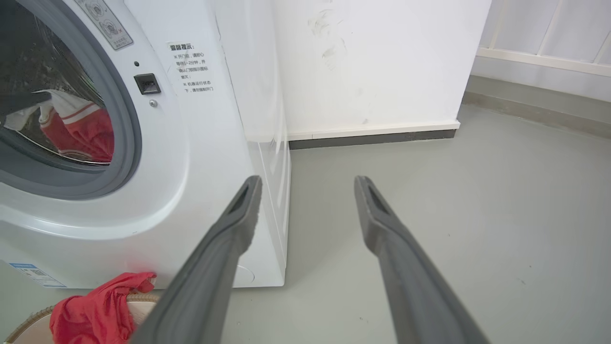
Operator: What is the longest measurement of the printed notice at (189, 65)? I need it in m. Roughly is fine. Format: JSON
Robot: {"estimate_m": 0.05}
